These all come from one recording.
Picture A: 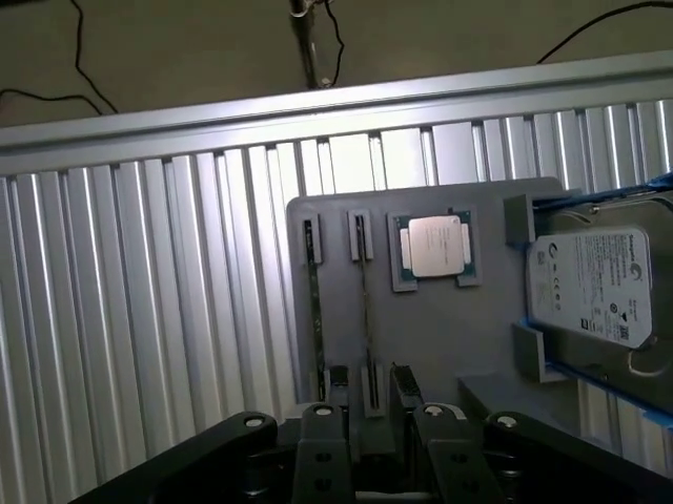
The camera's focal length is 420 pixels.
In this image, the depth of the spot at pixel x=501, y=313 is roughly 308 millimetres.
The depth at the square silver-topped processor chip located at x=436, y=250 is 294 millimetres.
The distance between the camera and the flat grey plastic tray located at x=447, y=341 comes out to 307 millimetres.
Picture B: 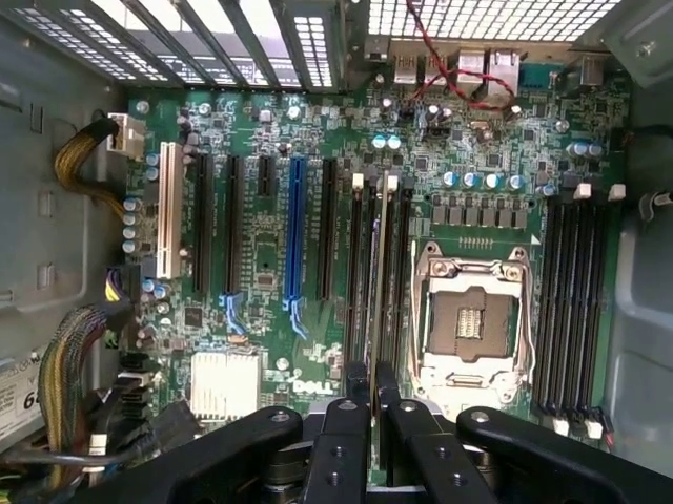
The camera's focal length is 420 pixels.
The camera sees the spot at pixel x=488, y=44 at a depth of 224 millimetres.
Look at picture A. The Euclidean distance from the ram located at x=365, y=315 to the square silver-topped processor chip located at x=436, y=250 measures 70 millimetres.
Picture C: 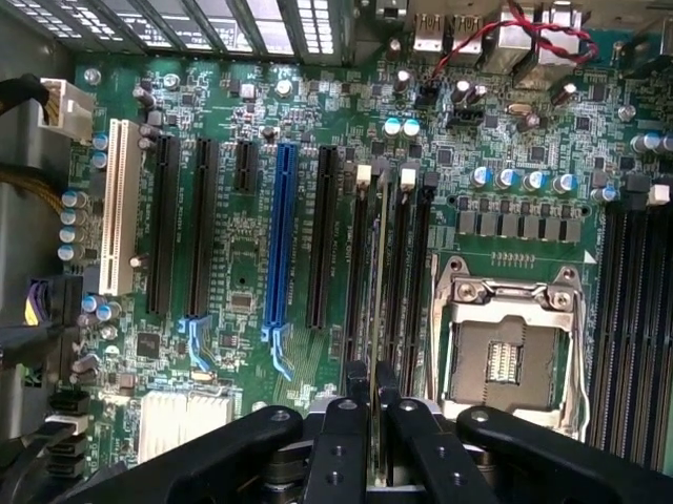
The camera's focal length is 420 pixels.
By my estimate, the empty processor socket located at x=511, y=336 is 204 millimetres from the camera.
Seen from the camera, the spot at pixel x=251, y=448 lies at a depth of 91 millimetres.
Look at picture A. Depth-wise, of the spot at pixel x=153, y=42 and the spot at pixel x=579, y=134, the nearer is the spot at pixel x=579, y=134.
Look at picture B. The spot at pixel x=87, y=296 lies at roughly 249 millimetres from the camera.
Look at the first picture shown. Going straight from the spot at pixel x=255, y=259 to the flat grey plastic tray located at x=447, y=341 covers 156 millimetres.
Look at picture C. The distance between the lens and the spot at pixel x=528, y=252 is 205 millimetres.
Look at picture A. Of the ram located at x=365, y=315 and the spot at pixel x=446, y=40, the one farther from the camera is the spot at pixel x=446, y=40.
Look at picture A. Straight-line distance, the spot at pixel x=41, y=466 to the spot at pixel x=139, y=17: 1186 millimetres.
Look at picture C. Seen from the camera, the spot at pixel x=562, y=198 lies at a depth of 204 millimetres.
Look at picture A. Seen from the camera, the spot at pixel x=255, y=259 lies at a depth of 311 millimetres.
